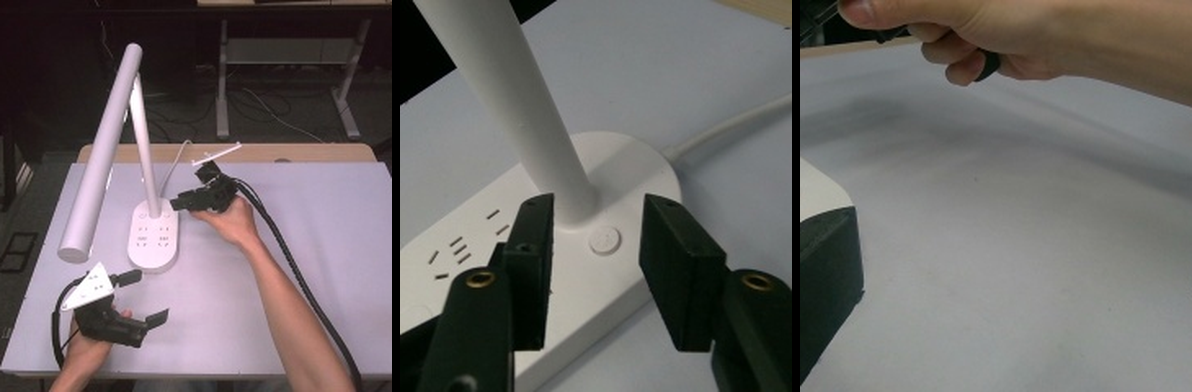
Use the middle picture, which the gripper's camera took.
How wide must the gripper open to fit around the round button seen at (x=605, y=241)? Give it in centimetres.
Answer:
1.4 cm
